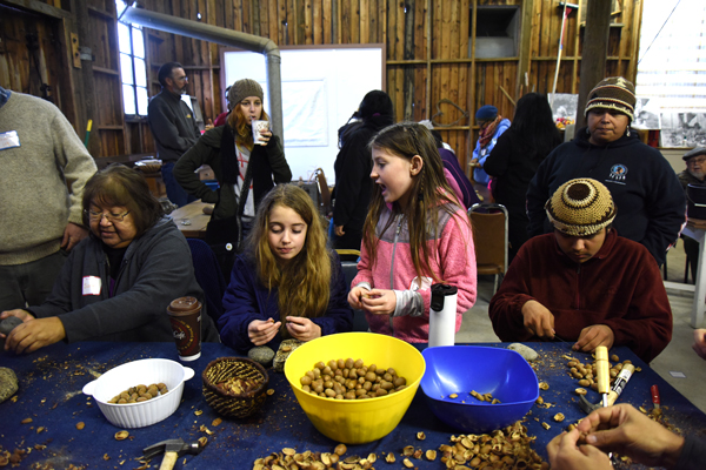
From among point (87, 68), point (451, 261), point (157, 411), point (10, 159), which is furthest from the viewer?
point (87, 68)

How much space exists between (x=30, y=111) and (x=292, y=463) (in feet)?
7.06

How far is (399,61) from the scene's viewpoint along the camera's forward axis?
812cm

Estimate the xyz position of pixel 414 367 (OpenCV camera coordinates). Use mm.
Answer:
(155, 333, 1104)

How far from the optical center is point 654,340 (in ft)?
4.75

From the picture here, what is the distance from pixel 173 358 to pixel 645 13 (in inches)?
385

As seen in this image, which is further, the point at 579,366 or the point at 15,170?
the point at 15,170

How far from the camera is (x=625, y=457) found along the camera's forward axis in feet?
3.08

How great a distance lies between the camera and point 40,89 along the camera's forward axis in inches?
211

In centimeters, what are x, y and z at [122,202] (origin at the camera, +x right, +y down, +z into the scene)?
(-89, -13, 170)

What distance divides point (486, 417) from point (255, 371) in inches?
24.3

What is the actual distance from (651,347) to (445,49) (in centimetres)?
781

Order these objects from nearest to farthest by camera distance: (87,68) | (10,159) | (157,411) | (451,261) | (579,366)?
1. (157,411)
2. (579,366)
3. (451,261)
4. (10,159)
5. (87,68)

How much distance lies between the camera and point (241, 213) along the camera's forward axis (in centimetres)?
289

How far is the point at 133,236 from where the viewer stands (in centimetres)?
177

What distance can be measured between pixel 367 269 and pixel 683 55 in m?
8.37

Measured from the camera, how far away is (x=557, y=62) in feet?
26.2

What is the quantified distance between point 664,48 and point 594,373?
868 centimetres

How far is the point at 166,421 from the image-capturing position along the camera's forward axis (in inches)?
44.0

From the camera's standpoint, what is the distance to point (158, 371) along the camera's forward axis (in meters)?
1.26

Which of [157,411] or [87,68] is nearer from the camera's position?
[157,411]

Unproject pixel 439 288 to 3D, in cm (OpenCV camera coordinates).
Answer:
(23, 15, 119)
